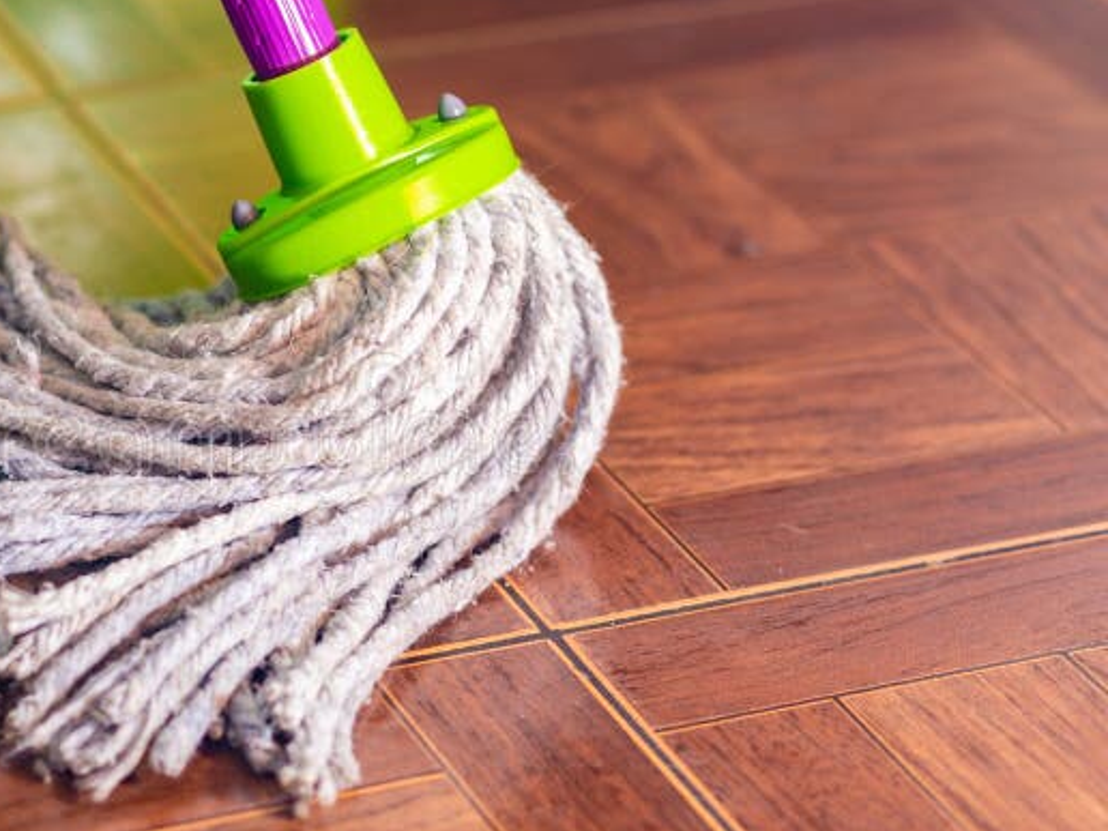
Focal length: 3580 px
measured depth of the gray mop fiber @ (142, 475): 94.6 cm
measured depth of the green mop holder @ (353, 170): 97.6 cm
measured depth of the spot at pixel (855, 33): 132.5 cm
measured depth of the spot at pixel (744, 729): 93.5 cm
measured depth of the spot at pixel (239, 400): 95.9 cm
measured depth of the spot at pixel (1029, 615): 97.9 cm
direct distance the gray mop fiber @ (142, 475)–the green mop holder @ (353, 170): 10.4 cm
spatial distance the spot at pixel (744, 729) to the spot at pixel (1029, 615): 9.9 cm
